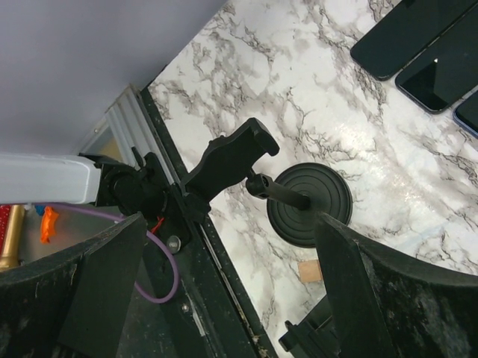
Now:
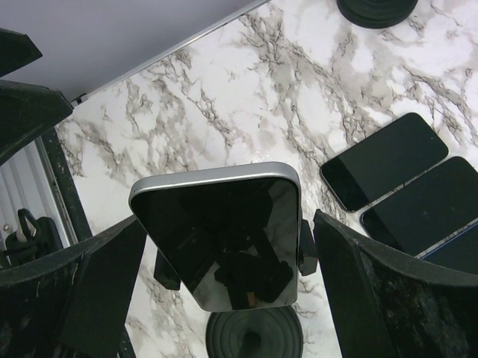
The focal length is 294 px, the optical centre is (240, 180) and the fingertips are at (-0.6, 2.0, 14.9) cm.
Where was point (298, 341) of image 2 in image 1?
[344, 199]
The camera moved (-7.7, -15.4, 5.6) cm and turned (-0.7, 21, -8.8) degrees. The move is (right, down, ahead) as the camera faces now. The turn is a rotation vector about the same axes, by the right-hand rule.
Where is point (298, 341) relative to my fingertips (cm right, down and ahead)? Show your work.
Match in image 1: (344, 199)
Lens distortion: small
Corrected for the turn = (344, 199) rotated by (0.7, -21, 8.8) degrees = (229, 201)
Parallax in y = 201 - 341 = -140 px
Pixels from centre = 201 - 180 = 21 px
Depth = (focal length × move down - pixels from centre × move ahead) / parallax = (294 × (-15.4) - 21 × 5.6) / (-140) = (-4527.6 - 117.6) / (-140) = -4645.2 / (-140) = 33.2 cm
Right of the camera ≈ 6.6 cm
Down from the camera ≈ 18.4 cm
From the fingertips = (right, down, depth) - fingertips = (6.6, 18.4, 33.2) - (-0.6, 2.0, 14.9) = (7.2, 16.4, 18.3) cm
Between the fingers? no
